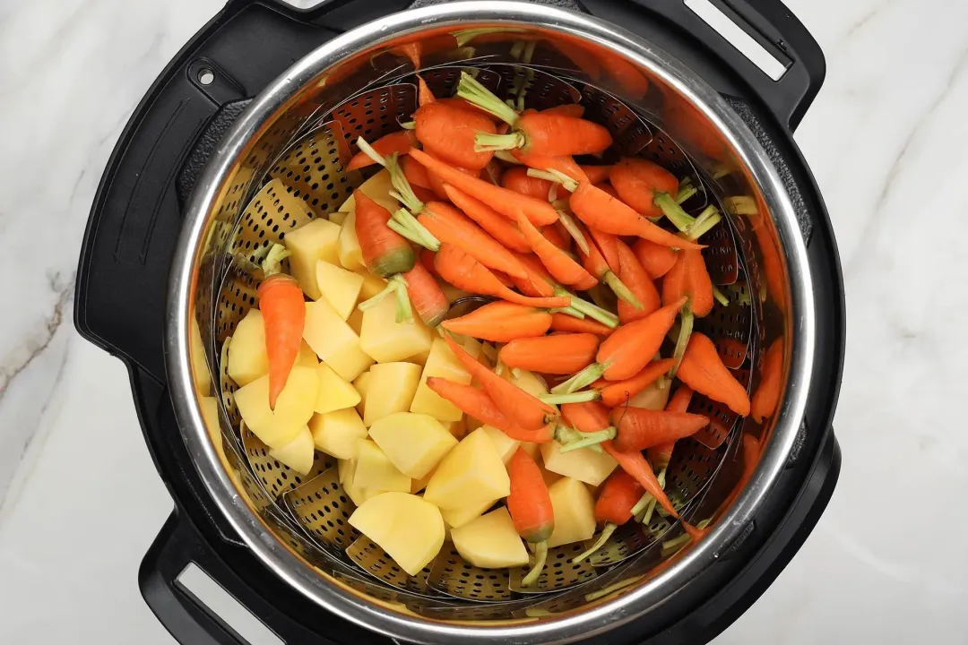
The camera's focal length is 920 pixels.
- Width across the cubed potato at [401, 528], please. Round it.
- Probably around 4 cm.
- longest dimension the baby carrot at [280, 320]
Round it.
- Estimated 6 cm.
- Looking at this photo, what's the depth of the cubed potato at [401, 528]? Round it.
- Around 37 cm.
